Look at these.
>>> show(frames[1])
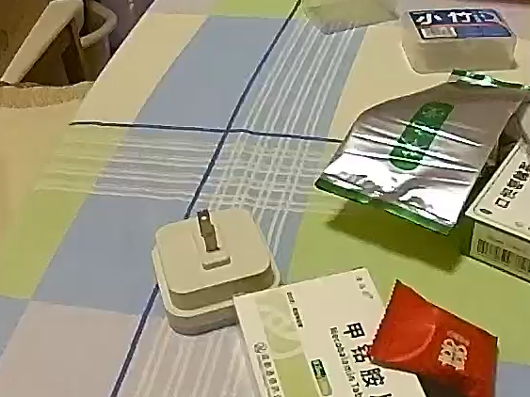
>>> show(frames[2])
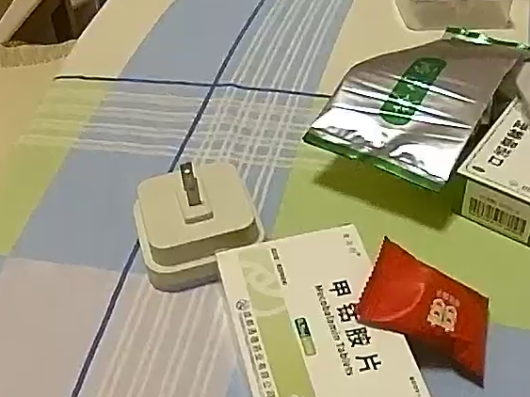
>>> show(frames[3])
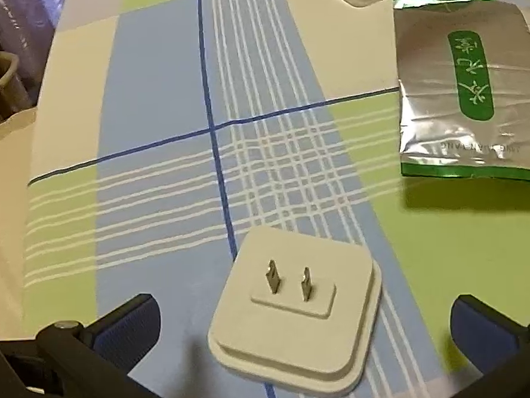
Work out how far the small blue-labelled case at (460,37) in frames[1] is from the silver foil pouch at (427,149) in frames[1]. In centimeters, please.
The distance of the small blue-labelled case at (460,37) in frames[1] from the silver foil pouch at (427,149) in frames[1] is about 16.9 cm.
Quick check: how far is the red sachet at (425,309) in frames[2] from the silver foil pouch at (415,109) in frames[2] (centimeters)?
The direct distance between the red sachet at (425,309) in frames[2] and the silver foil pouch at (415,109) in frames[2] works out to 13.3 cm.
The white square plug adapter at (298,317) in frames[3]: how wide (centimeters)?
Width-wise, the white square plug adapter at (298,317) in frames[3] comes in at 6.1 cm.
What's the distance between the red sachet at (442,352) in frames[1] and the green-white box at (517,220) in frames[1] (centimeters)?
The real-world distance between the red sachet at (442,352) in frames[1] and the green-white box at (517,220) in frames[1] is approximately 10.5 cm.
